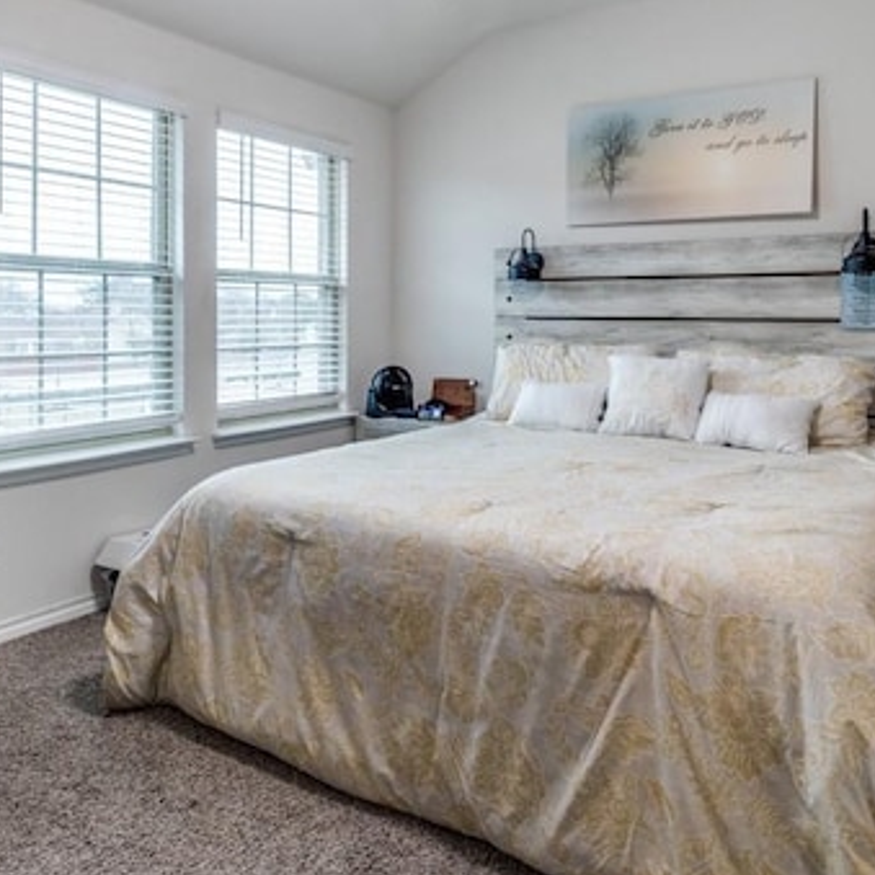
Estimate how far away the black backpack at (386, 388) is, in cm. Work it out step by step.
Edges: (389, 364), (389, 417)
Real size: about 28.8 cm
Size in pixels = 417 - 364 = 53 px
Focal length: about 810 px
Distance from the camera = focal length * real size / size in pixels = 810 * 28.8 / 53 = 440.2 cm
